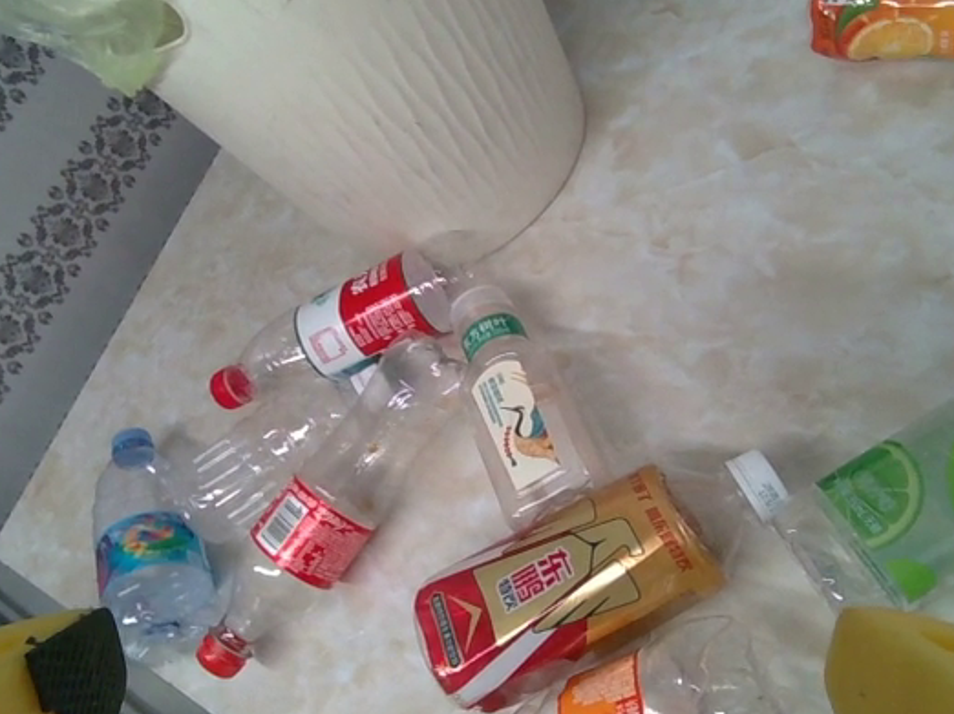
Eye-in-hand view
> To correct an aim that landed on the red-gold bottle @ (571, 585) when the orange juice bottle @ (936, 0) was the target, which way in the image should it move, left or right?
right
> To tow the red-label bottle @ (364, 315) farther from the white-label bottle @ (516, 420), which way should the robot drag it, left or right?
left
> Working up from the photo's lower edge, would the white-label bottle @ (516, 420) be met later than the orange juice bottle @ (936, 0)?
no
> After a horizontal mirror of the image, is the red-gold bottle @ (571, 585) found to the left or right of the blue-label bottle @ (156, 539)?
left
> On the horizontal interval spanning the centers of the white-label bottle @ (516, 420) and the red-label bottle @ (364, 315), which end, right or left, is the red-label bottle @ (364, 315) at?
left
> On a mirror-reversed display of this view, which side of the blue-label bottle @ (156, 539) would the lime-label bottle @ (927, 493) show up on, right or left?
left
